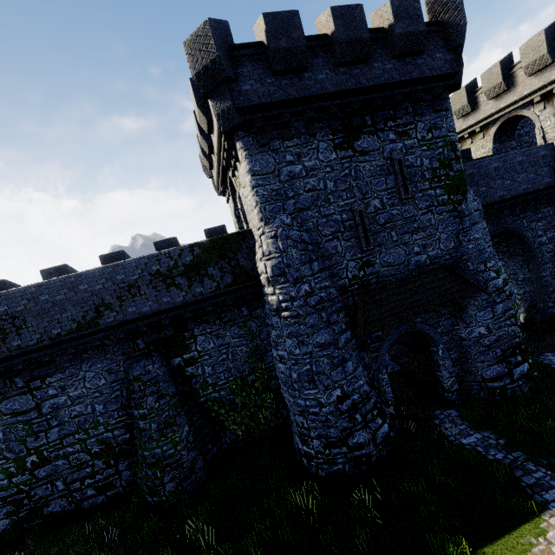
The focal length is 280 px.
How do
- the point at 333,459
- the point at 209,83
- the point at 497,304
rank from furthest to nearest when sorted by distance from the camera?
the point at 497,304
the point at 333,459
the point at 209,83

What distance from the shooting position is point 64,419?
1230cm

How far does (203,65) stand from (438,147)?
10196 millimetres

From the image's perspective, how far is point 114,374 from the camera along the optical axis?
12.7 m

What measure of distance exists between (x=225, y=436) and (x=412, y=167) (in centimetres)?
1544

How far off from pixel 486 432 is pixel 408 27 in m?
16.0

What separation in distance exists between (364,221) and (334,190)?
1.82 m

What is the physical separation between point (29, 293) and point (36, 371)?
11.4 feet

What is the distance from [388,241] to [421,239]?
5.56ft

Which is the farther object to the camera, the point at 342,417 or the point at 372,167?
the point at 372,167

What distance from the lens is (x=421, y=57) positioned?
11.4 metres

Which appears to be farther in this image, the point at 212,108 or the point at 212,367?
the point at 212,367

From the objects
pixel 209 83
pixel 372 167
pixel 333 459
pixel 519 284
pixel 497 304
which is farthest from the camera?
pixel 519 284

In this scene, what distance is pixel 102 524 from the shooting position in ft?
34.7

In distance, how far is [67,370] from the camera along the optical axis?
40.2 ft

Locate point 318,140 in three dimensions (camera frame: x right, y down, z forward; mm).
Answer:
(1647, -5495, 11094)

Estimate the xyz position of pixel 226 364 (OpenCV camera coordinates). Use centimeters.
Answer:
(-252, 433, 1378)

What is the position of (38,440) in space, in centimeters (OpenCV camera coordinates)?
(-1043, 714, 1212)

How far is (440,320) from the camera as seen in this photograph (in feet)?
41.8

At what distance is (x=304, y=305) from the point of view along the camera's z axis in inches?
416

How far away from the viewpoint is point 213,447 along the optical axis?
13.6 m

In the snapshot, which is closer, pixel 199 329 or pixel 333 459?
pixel 333 459

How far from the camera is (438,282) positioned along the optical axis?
12.0 metres
